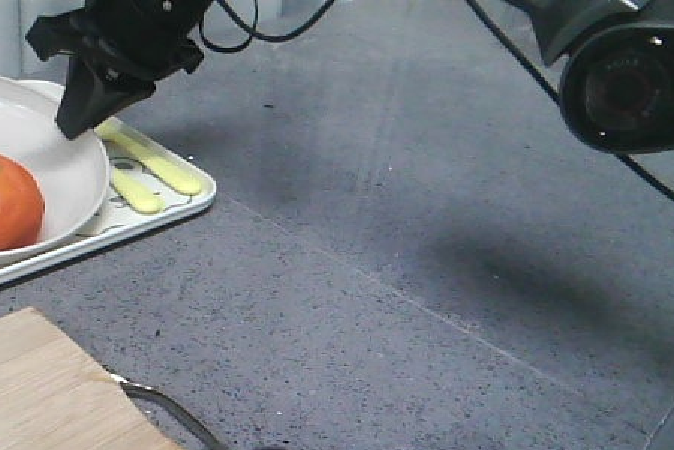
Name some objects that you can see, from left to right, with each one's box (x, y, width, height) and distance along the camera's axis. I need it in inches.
yellow knife: [96, 120, 106, 76], 22.8 in
yellow knife: [111, 168, 54, 46], 22.0 in

